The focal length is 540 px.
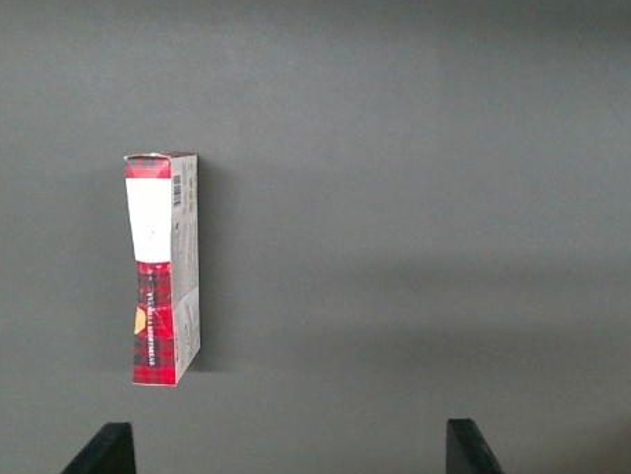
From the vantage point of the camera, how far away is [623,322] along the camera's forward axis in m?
0.55

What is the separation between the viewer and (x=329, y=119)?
1.707ft

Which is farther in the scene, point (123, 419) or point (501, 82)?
point (123, 419)

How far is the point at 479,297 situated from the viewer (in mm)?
549

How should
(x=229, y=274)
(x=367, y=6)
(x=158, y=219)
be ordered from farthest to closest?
(x=229, y=274), (x=367, y=6), (x=158, y=219)

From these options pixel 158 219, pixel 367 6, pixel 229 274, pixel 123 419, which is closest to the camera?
pixel 158 219

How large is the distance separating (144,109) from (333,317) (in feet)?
0.91

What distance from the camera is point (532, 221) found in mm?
535

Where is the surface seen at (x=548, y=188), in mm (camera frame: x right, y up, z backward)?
(232, 48, -529)

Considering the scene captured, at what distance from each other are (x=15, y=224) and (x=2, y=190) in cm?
3.6

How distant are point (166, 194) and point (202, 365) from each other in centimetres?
21.3

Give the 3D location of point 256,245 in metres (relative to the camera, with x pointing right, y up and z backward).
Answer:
(-0.060, -0.009, -0.542)

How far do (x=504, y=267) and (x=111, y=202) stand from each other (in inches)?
15.78

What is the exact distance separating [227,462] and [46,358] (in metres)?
0.22

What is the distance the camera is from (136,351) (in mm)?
468

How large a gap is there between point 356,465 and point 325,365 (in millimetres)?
123

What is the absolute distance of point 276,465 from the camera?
0.58 meters

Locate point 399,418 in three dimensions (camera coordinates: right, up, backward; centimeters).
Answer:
(9.1, -19.6, -57.1)

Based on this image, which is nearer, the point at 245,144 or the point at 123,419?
the point at 245,144

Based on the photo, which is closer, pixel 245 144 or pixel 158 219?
pixel 158 219

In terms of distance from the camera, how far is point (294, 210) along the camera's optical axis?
1.758 ft

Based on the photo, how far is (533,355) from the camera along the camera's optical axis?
559 millimetres

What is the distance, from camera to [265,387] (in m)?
0.57
